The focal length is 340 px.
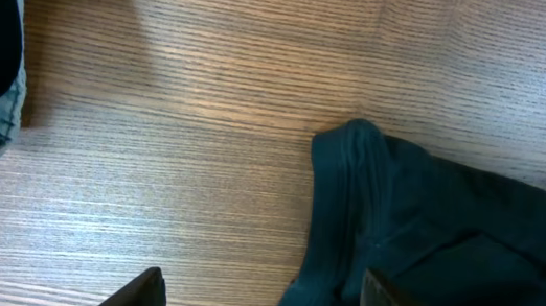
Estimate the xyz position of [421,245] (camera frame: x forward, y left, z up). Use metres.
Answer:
(0.211, -0.092, -0.058)

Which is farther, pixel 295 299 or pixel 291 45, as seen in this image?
pixel 295 299

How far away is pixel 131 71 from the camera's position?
0.171 meters

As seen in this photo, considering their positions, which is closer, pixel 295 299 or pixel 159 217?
pixel 159 217

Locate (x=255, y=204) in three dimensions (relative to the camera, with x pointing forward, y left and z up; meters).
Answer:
(0.198, 0.010, -0.030)

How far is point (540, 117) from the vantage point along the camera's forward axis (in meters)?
0.194

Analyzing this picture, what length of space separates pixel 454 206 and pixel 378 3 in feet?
0.412

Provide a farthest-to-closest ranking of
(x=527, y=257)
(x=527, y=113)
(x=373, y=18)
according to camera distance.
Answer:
(x=527, y=257)
(x=527, y=113)
(x=373, y=18)

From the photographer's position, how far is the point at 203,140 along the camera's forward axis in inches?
7.25

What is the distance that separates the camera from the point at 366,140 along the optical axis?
0.618 ft

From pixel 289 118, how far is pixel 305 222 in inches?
2.56

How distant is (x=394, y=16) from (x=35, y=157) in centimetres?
20.3

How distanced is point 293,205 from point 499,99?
128mm

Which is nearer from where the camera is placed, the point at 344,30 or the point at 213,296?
the point at 344,30

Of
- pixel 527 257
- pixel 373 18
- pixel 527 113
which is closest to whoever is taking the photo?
pixel 373 18

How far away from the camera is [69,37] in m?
0.164

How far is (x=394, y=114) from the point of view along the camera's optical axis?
18.7 cm

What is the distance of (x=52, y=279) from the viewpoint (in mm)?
205

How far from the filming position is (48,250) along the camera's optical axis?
19.8 centimetres

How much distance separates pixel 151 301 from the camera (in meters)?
0.082

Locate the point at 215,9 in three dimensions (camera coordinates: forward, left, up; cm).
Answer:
(16.5, 2.8, 6.9)

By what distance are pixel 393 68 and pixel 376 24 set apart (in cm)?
2.4

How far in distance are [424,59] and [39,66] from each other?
19.5 centimetres
